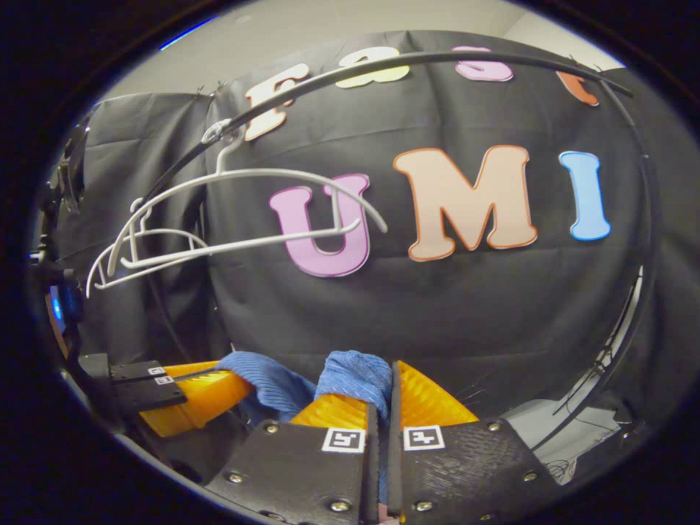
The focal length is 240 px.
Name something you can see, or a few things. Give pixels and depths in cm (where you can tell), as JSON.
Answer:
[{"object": "black curved rail", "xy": [426, 57]}, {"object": "blue garment", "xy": [351, 375], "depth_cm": 10.8}]

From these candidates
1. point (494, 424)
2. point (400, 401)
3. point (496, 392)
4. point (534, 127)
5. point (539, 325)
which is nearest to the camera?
point (494, 424)

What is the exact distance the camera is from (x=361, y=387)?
0.326 feet

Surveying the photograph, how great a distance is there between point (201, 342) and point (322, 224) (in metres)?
0.64

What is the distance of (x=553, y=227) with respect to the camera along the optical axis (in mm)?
426

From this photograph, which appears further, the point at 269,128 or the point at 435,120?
the point at 269,128

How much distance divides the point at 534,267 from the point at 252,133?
976 mm

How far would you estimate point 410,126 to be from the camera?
1.616 ft

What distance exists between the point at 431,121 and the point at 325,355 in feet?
2.77

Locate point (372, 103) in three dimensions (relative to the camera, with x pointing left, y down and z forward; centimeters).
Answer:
(-4.1, -51.0, 50.7)

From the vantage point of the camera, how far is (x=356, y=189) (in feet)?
1.81

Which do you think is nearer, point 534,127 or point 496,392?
point 534,127

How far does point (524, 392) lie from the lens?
57.0 cm

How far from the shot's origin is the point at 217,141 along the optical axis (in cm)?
22.9

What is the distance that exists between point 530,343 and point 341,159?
2.721 feet

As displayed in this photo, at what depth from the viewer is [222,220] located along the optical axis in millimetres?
711

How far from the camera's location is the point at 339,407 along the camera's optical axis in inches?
3.39

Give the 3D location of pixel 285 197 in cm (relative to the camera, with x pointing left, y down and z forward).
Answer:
(19.0, -21.1, 62.7)
